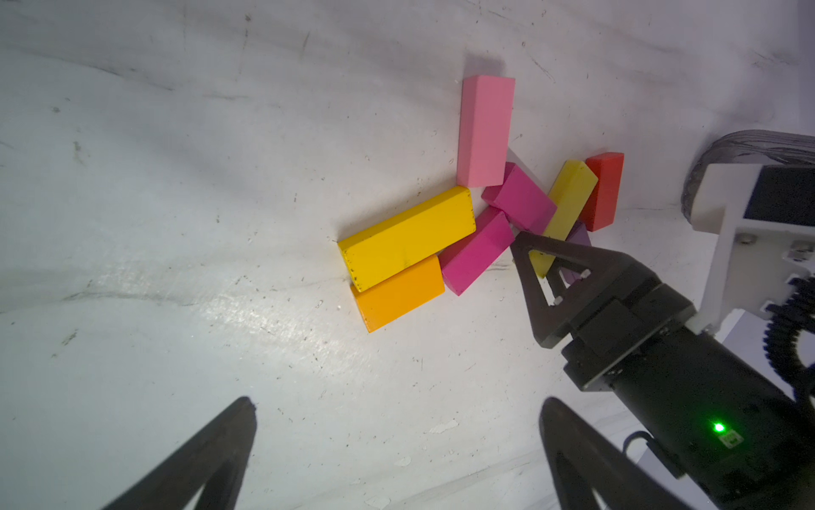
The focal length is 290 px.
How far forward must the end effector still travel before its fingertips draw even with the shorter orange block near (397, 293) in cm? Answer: 9.1 cm
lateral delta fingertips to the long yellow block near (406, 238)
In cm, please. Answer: Right 0.3 cm
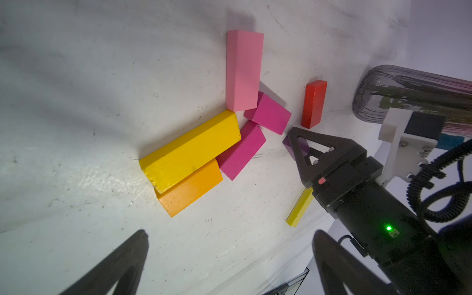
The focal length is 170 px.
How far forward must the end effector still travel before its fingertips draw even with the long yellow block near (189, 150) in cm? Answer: 6.0 cm
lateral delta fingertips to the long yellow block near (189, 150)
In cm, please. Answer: Left 3.6 cm
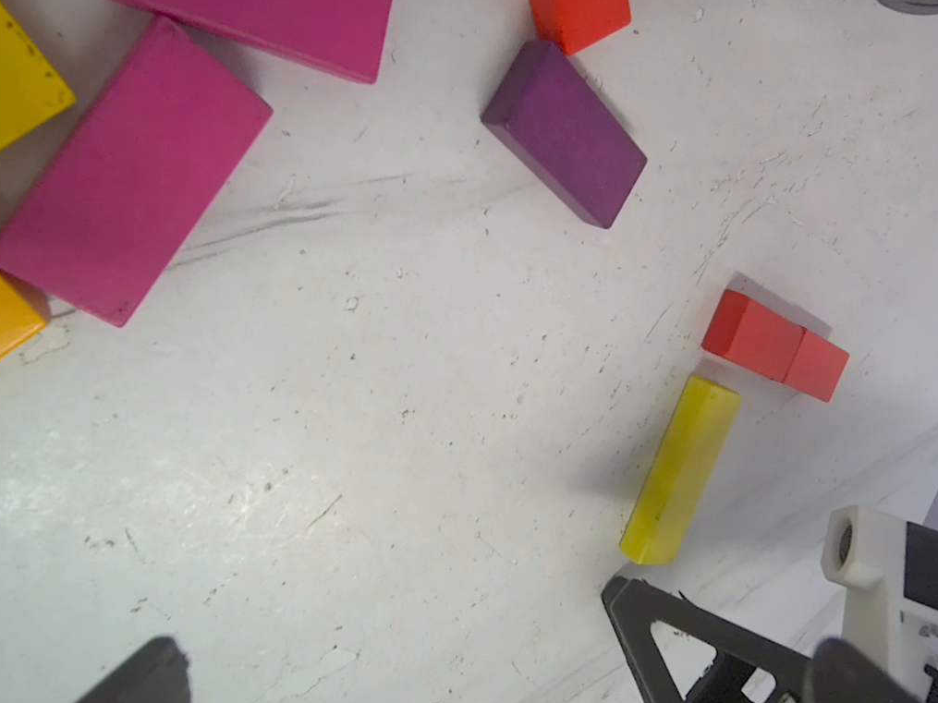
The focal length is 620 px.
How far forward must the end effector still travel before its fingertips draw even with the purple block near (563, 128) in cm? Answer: 14.0 cm
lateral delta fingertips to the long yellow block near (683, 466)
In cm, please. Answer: Right 8.5 cm
